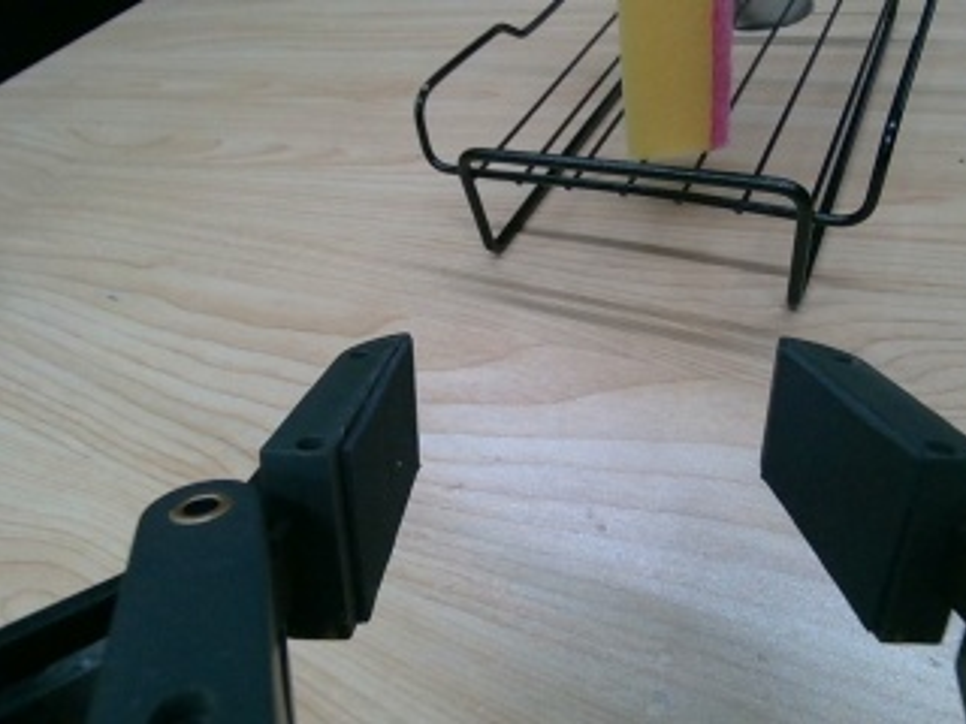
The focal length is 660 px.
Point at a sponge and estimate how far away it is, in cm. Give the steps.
Position in the image: (674, 31)
Edge pixels: (623, 79), (729, 79)
Apparent size = 729 - 623 = 106 px
Actual size ≈ 3.0 cm
Distance from the camera = focal length · actual size / apparent size = 660 · 3.0 / 106 = 18.7 cm
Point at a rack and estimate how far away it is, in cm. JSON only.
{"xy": [735, 179], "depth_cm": 17.1}
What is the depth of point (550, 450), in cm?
18.2
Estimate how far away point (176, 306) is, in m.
0.264
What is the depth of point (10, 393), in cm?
24.8
